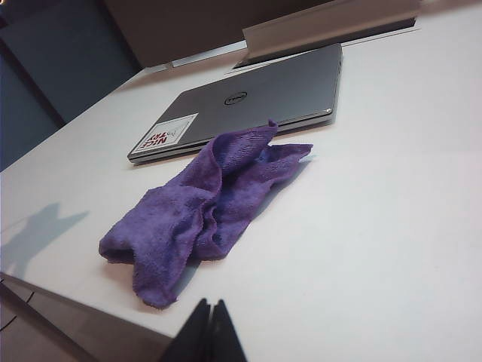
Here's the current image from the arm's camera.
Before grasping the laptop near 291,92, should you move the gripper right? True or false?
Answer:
true
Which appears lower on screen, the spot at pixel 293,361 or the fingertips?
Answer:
the spot at pixel 293,361
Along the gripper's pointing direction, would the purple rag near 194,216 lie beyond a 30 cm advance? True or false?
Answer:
false
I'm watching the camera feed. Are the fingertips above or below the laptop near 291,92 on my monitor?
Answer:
below
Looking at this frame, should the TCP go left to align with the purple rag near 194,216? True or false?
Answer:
true
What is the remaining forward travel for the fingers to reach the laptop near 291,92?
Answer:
42.3 cm
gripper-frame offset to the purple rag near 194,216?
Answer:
4.3 cm to the left / 11.6 cm down / 19.3 cm forward
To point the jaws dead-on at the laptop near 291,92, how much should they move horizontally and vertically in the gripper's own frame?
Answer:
6.7 cm to the right / 6.8 cm down
